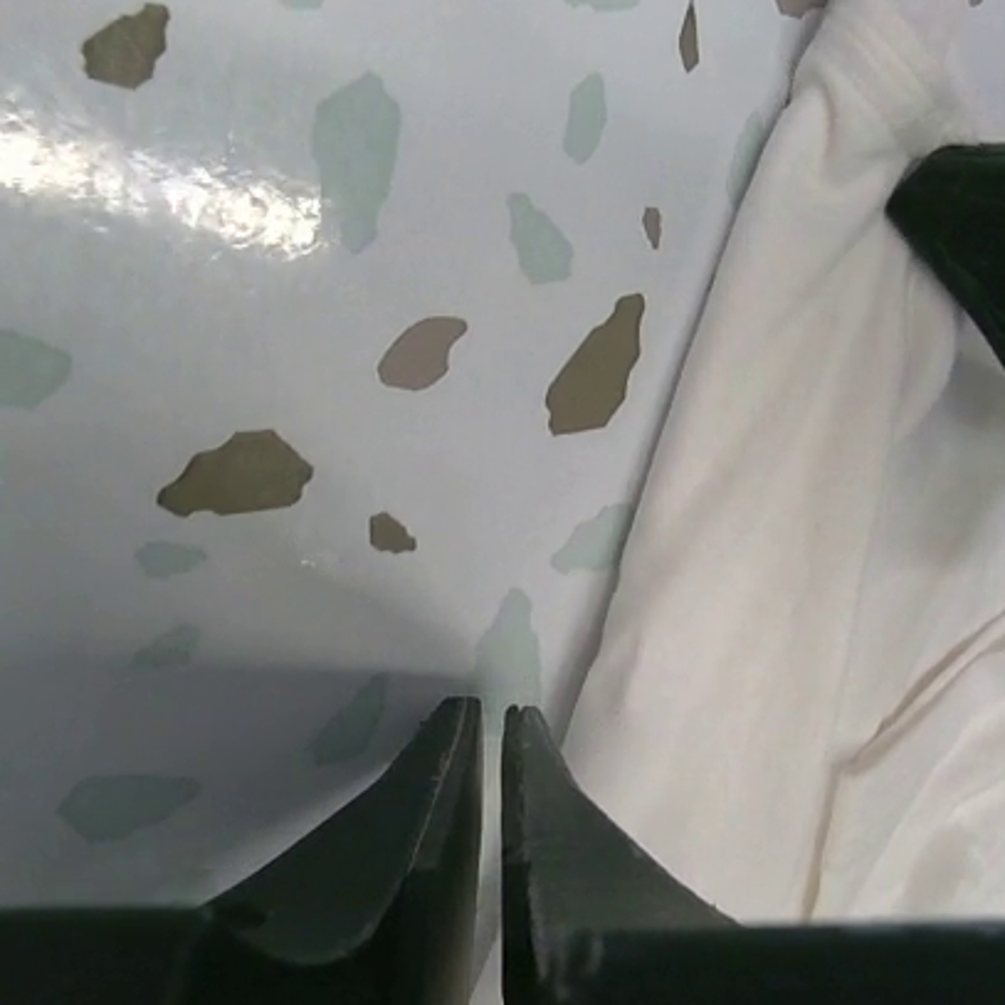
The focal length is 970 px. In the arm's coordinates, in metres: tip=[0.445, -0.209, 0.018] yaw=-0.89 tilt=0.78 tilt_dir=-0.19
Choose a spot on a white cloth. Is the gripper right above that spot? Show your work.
White cloth: pixel (877, 645)
Spot straight below the gripper: (462, 699)
Gap right in the image ~ 0.101 m
Gap up in the image ~ -0.016 m (measured parallel to the ground, though from here the point appears above the landing spot)
Image right, in the arm's axes = (cos(yaw), sin(yaw)) = (cos(-0.89), sin(-0.89)) = (0.629, -0.777)
Image up, in the arm's axes = (-sin(yaw), cos(yaw)) = (0.777, 0.629)
Move = gap right * image right + gap up * image up = 0.101 * (0.629, -0.777) + (-0.016) * (0.777, 0.629) = (0.051, -0.089) m
New position = tip + move = (0.445, -0.209) + (0.051, -0.089) = (0.496, -0.298) m
Length of the move = sqrt(0.051**2 + (-0.089)**2) = 0.103 m
Lined up (within 0.02 m)? 0.103 >= 0.02, so no
